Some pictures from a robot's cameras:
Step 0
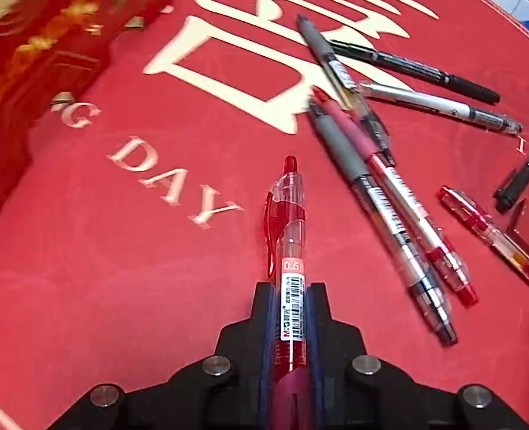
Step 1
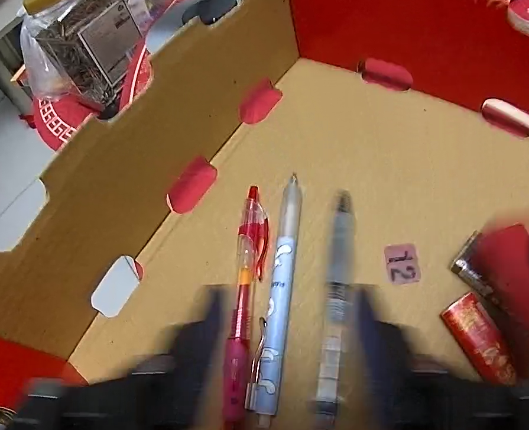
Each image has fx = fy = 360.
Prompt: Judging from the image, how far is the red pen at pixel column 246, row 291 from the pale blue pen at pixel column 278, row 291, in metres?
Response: approx 0.018 m

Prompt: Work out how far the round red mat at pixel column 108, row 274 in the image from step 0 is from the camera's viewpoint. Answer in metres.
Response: Depth: 0.137 m.

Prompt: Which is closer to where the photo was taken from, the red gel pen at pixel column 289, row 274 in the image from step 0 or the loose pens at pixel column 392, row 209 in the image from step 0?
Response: Pretty sure it's the red gel pen.

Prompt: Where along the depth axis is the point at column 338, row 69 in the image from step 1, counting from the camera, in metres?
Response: It's 0.257 m away.

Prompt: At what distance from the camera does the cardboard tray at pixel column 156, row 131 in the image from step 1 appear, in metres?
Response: Roughly 0.189 m from the viewpoint.

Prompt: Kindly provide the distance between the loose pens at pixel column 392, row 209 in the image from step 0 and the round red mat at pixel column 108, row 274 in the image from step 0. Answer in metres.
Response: Approximately 0.127 m.

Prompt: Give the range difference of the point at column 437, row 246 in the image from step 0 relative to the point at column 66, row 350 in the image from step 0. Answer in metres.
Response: That's about 0.036 m.

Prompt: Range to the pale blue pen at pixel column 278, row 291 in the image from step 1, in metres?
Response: Approximately 0.174 m.

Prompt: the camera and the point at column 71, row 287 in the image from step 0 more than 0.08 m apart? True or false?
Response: True

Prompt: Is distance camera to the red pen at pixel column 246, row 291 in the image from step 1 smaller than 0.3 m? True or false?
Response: True

